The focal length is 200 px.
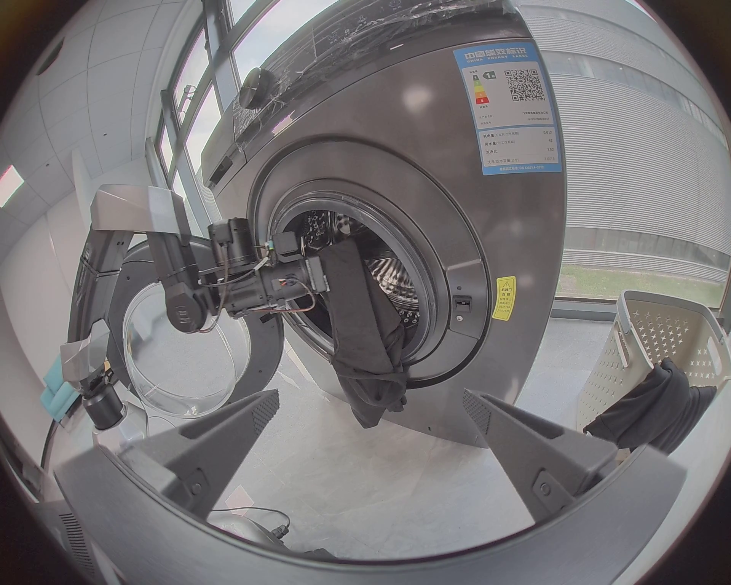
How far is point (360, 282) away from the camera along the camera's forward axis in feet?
0.889

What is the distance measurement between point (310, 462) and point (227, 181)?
2.479 feet

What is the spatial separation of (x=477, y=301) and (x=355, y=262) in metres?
0.162

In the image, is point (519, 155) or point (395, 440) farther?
point (395, 440)

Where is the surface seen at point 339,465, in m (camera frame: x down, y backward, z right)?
(0.498, -0.449, -0.079)

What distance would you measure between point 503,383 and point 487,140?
0.299 metres

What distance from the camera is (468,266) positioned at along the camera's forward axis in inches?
7.43

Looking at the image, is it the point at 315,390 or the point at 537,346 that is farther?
the point at 315,390

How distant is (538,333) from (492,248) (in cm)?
11.6

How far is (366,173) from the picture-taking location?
0.190 metres

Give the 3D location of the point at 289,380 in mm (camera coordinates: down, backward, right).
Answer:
(389, -783, -336)

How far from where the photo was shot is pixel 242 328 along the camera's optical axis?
388 millimetres

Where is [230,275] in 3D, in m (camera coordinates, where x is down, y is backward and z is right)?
(-0.020, -0.225, -0.177)

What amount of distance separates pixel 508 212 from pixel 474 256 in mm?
54

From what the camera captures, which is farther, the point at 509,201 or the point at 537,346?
the point at 537,346

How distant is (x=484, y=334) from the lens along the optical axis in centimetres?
21.6

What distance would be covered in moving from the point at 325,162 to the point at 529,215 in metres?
0.216

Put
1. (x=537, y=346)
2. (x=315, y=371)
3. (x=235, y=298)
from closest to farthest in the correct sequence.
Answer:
1. (x=537, y=346)
2. (x=235, y=298)
3. (x=315, y=371)

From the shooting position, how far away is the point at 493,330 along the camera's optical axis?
0.671ft

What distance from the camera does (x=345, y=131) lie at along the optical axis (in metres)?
0.165

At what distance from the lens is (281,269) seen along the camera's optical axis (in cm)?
24.8

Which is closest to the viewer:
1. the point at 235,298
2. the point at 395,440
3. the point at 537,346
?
the point at 537,346

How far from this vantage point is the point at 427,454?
1.384 feet
